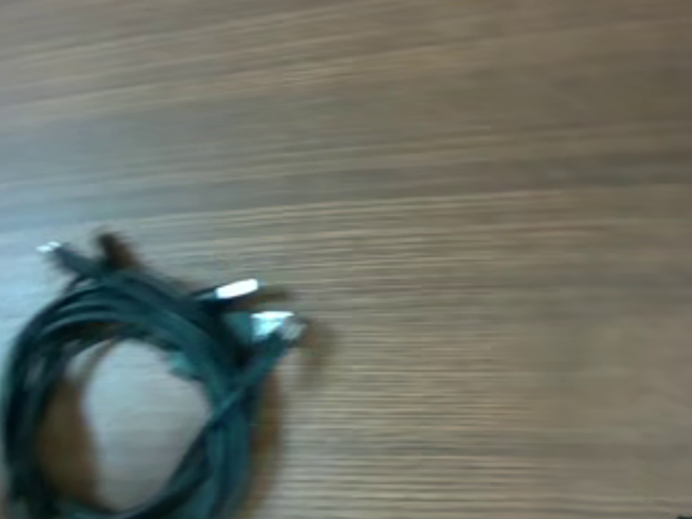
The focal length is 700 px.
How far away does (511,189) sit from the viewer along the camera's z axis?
0.273 meters

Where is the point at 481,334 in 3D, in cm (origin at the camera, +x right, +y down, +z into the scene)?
(5.0, 2.8, 26.0)

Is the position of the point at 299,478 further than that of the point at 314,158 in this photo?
No

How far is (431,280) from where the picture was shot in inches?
10.63

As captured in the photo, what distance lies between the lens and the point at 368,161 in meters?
0.290

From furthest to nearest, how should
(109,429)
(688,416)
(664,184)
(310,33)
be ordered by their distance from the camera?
(310,33)
(109,429)
(664,184)
(688,416)

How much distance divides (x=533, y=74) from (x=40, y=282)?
228 millimetres

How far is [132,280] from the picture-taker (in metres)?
0.282

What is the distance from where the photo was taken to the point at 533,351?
0.834ft

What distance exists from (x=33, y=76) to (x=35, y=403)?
161 mm

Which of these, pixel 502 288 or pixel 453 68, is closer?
pixel 502 288

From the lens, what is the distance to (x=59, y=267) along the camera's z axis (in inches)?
12.22

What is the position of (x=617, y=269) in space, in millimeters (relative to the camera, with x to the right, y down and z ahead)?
(99, 4, 256)

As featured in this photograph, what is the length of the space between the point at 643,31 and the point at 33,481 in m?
0.297

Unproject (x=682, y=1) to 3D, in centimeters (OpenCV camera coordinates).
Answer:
(13.2, -10.1, 27.9)

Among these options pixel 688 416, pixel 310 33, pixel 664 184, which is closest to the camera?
pixel 688 416

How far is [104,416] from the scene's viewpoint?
0.936 feet

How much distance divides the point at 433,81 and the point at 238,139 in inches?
3.40

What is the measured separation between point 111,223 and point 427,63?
0.153 metres

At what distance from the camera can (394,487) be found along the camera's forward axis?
0.826ft

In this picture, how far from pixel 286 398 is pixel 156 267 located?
0.269ft

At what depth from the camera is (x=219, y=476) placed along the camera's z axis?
0.253 metres

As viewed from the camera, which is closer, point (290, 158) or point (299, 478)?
point (299, 478)
